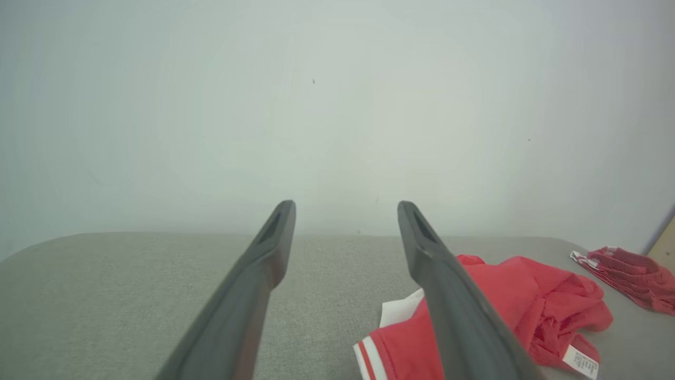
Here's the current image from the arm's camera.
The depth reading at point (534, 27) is 53.5 cm.
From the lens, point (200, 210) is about 54.9 cm away.
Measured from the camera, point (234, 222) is 57.6 cm away.
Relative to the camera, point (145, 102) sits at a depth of 45.0 cm.
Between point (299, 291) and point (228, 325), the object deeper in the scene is point (299, 291).
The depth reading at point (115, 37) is 40.3 cm.
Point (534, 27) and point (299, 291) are 72.7 cm apart.
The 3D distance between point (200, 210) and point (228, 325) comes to 55.8 cm.
